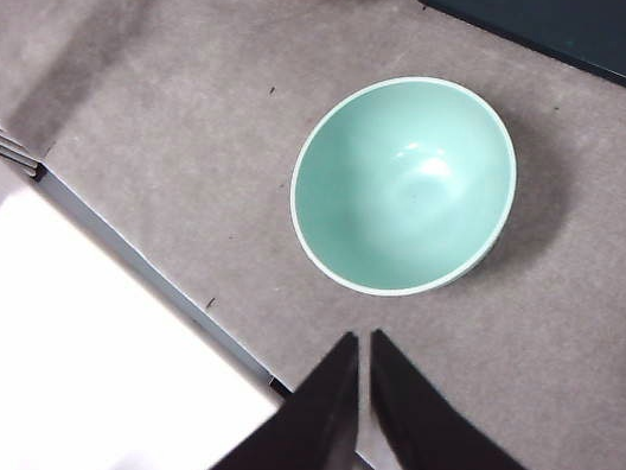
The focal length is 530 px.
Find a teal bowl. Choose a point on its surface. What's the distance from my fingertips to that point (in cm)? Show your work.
Where the fingertips would meet: pixel (365, 348), depth ≈ 12.3 cm
Teal bowl: pixel (403, 180), depth ≈ 33.1 cm
Forward = object depth - fingertip depth = 33.1 - 12.3 = 20.8 cm
Right of the fingertips ≈ 2.5 cm
Down from the fingertips ≈ -5.4 cm
Straight-line distance = sqrt(forward^2 + right^2 + down^2) = sqrt(20.8^2 + 2.5^2 + (-5.4)^2) = 21.6 cm
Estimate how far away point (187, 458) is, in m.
0.328
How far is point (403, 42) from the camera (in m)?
0.364
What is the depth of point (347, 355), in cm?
10.7
